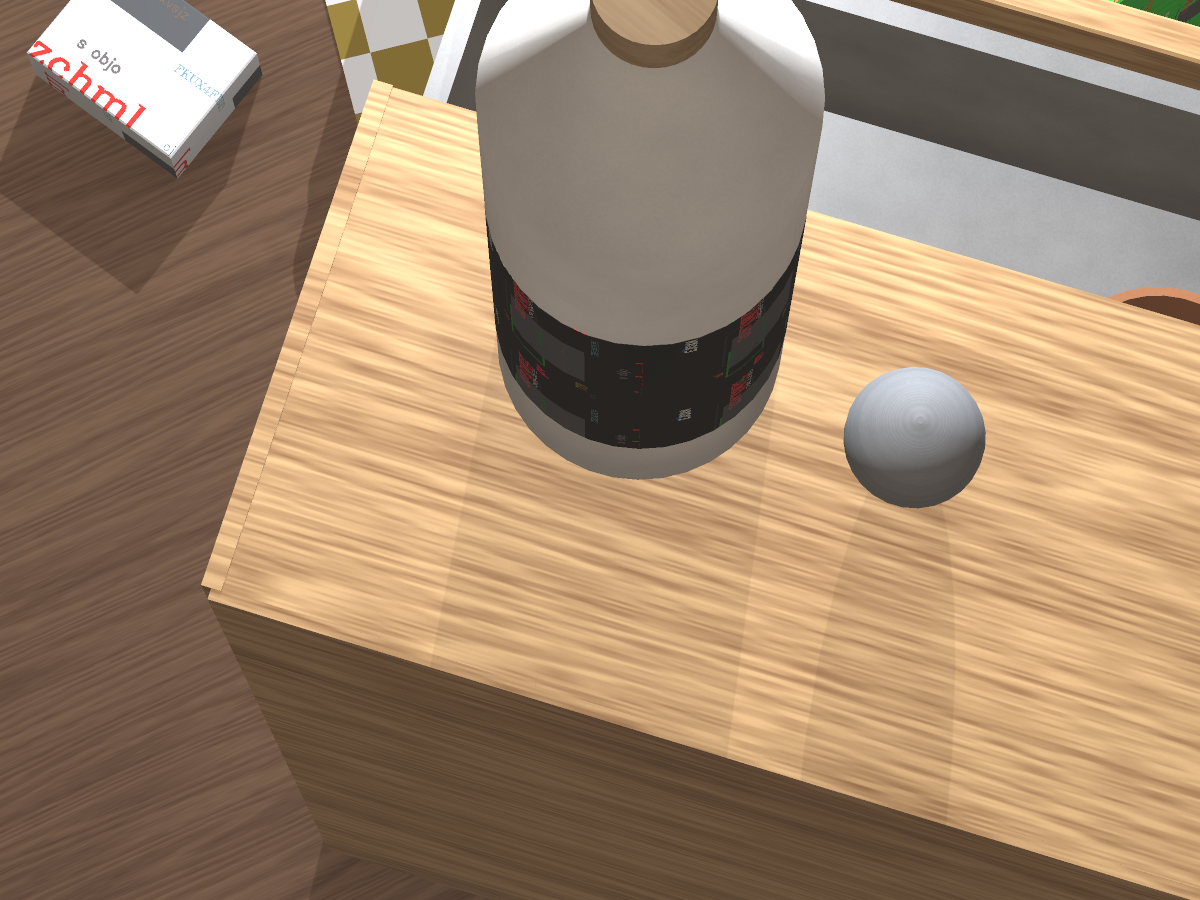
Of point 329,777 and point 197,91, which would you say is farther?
point 197,91

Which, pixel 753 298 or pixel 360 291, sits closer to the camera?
pixel 753 298

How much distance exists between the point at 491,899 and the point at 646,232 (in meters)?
0.794

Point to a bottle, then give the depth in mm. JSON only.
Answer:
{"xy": [645, 218], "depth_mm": 949}

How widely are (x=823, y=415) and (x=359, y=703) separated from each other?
0.199 metres

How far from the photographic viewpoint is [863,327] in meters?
1.198

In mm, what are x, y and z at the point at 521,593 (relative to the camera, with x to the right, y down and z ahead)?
(-24, 44, 1178)

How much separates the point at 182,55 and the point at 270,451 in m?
0.611

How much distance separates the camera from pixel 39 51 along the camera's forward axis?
1.766 metres

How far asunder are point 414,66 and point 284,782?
34.0cm

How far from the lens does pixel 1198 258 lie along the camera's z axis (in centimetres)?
134.2

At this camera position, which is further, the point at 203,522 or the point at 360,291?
the point at 203,522

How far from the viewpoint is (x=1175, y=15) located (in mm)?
1669

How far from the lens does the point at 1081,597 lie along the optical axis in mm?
1178

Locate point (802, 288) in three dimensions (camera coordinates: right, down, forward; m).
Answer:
(0.063, -0.050, 1.201)

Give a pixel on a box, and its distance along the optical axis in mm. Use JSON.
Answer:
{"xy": [147, 72], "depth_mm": 1763}

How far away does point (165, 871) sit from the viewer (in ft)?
5.601

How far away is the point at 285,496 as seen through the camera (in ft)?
3.888

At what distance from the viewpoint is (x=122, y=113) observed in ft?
5.769
